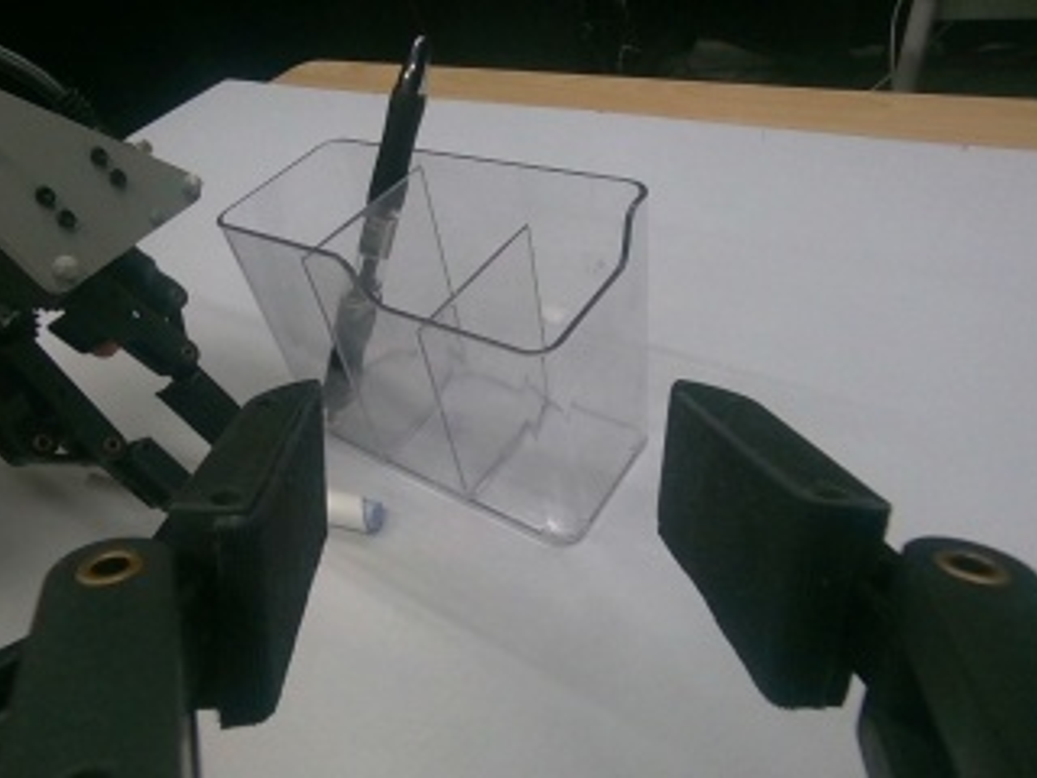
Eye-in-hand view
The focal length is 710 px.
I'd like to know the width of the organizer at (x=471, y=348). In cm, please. approximately 13.2 centimeters
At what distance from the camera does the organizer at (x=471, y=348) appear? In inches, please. approximately 7.4 inches
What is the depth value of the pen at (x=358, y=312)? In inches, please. approximately 8.4 inches
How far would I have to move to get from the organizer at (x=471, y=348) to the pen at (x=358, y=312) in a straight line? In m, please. approximately 0.043 meters
